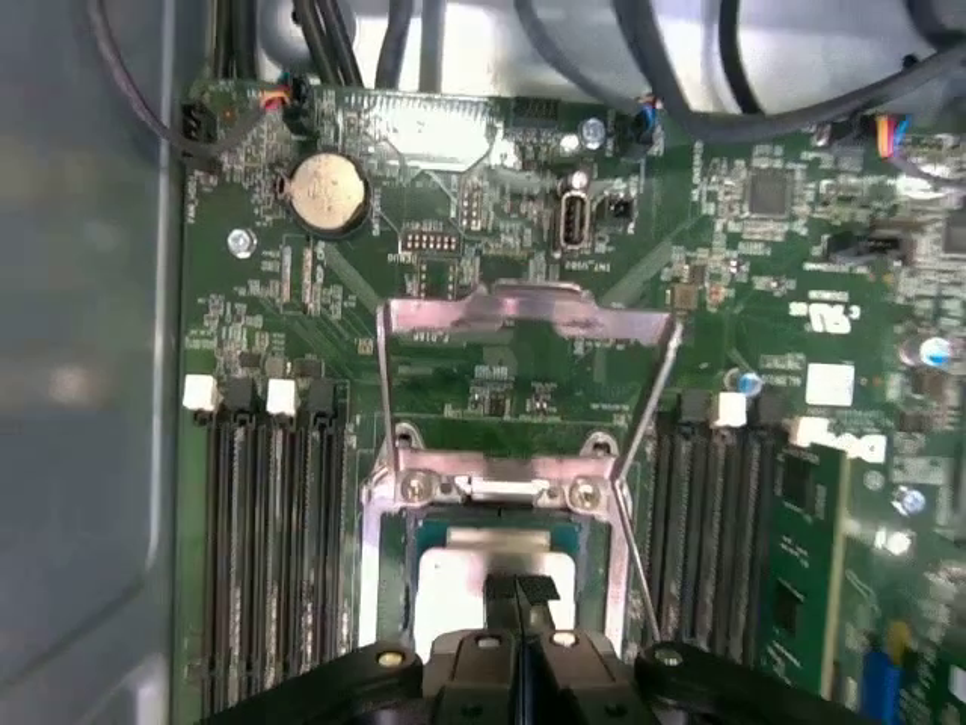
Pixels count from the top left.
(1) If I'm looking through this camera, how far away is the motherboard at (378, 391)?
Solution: ~6.8in
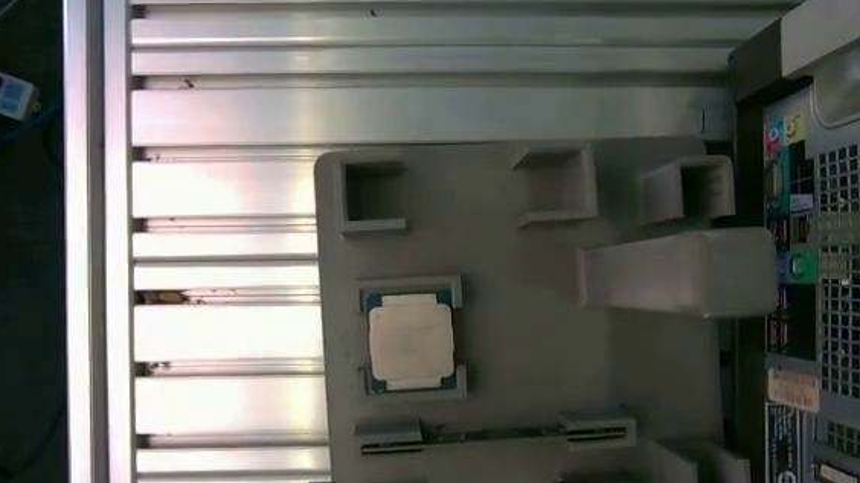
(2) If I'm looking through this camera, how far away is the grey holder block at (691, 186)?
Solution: ~12.3in
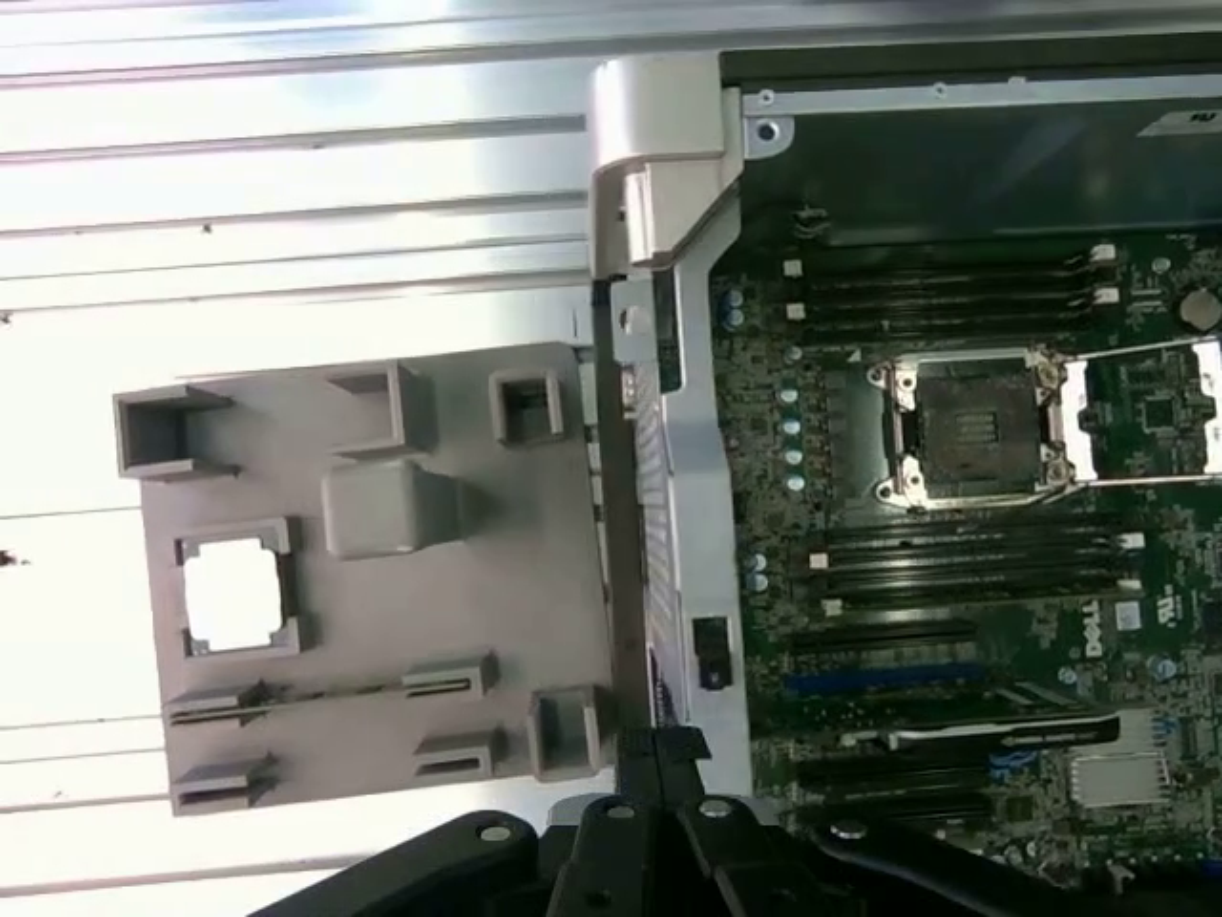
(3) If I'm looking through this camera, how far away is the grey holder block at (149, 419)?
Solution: ~13.5in
